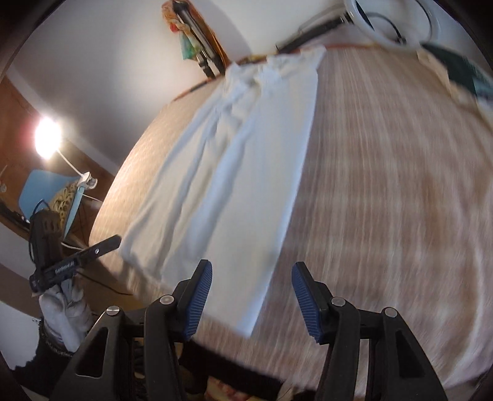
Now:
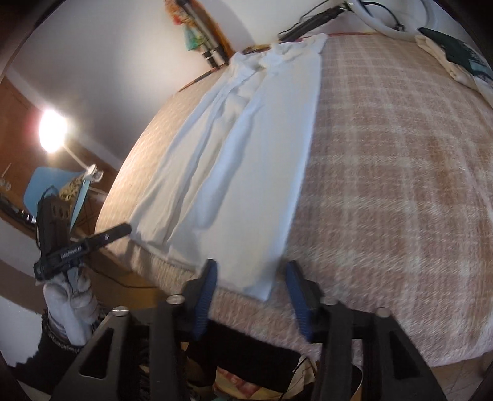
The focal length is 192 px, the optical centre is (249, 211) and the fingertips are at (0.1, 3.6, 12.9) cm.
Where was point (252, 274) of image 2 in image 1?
[240, 308]
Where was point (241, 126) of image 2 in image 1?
[234, 151]
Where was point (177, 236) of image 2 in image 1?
[170, 265]
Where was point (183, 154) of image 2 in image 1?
[176, 174]
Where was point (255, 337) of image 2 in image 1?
[240, 363]
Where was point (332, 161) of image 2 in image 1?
[322, 197]
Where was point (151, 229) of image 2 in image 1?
[144, 252]
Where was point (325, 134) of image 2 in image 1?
[317, 165]
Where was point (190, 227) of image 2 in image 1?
[182, 257]
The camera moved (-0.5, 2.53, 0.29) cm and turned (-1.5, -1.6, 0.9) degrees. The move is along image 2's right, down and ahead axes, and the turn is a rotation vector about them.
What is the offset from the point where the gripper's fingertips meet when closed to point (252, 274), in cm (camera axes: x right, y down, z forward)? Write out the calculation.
In image 1: (240, 308)
Lens distortion: too large to triangulate
Depth ~ 13.2 cm
Right of the camera ~ 0.2 cm
Down from the camera ~ 4.5 cm
From the fingertips = (right, down, depth) - fingertips = (0.2, 4.5, 13.2) - (0.1, 3.6, 12.9) = (0.1, 0.9, 0.3) cm
Between the fingers? yes
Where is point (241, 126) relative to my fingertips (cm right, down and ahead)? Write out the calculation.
In image 1: (234, 151)
Lens distortion: too large to triangulate
Depth ~ 20.1 cm
Right of the camera ~ -0.9 cm
Down from the camera ~ -9.6 cm
From the fingertips = (right, down, depth) - fingertips = (-0.9, -9.6, 20.1) - (0.1, 3.6, 12.9) = (-1.0, -13.2, 7.2) cm
Between the fingers? no
